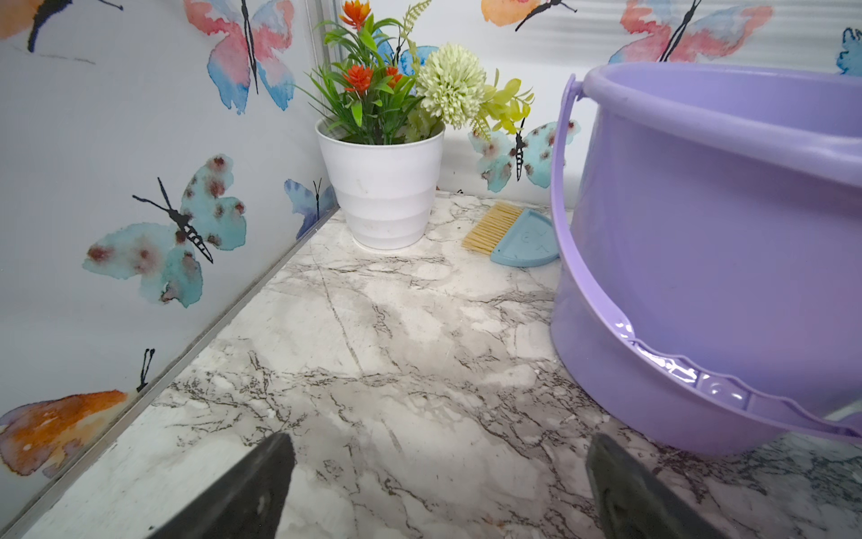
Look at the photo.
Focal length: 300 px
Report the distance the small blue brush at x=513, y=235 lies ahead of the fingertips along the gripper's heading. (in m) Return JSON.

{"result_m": 0.276}

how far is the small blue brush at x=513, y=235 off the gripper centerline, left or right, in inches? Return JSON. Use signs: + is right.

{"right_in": 3.6}

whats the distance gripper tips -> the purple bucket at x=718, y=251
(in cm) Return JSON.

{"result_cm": 12.1}

